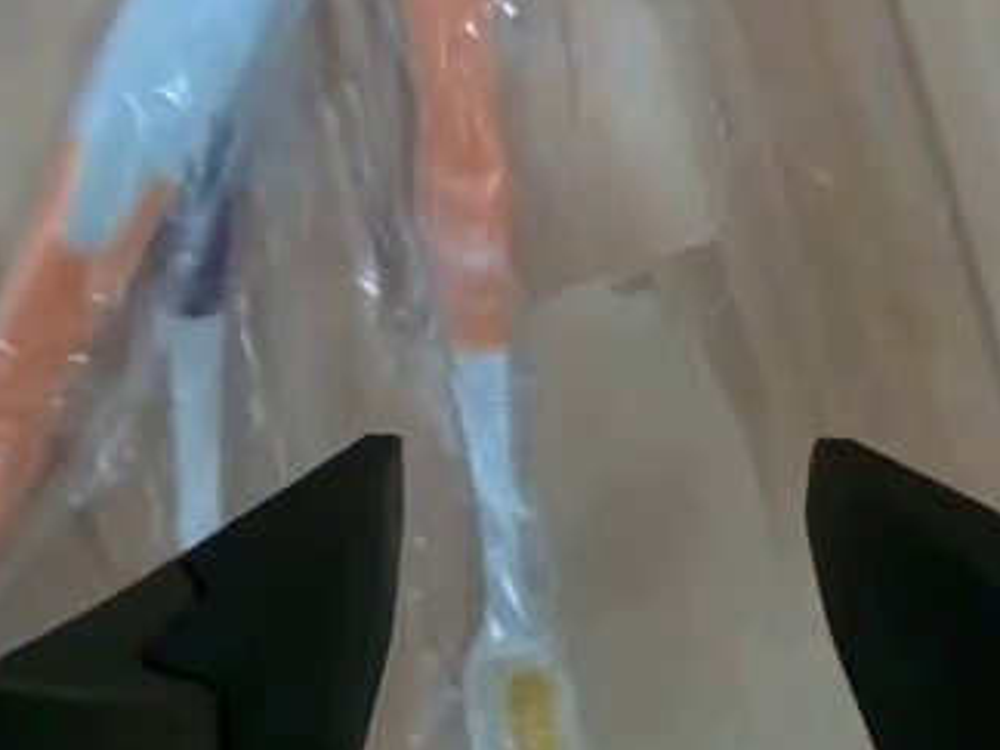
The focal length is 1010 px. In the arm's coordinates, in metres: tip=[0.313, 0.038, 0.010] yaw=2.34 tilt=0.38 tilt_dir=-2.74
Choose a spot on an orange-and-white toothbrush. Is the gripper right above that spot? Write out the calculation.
Orange-and-white toothbrush: at (464, 276)
Spot straight below the gripper: (569, 448)
Error right in the image: about -0.015 m
Error up in the image: about 0.022 m
Image right, in the arm's axes = (cos(yaw), sin(yaw)) = (cos(2.34), sin(2.34)) = (-0.696, 0.718)
Image up, in the arm's axes = (-sin(yaw), cos(yaw)) = (-0.718, -0.696)
Move = error right * image right + error up * image up = -0.015 * (-0.696, 0.718) + 0.022 * (-0.718, -0.696) = (-0.005, -0.026) m
Goal = tip + move = (0.313, 0.038) + (-0.005, -0.026) = (0.308, 0.012) m
Distance to move = sqrt((-0.005)^2 + (-0.026)^2) = 0.026 m
Lined up (within 0.02 m)? 0.026 >= 0.02, so no
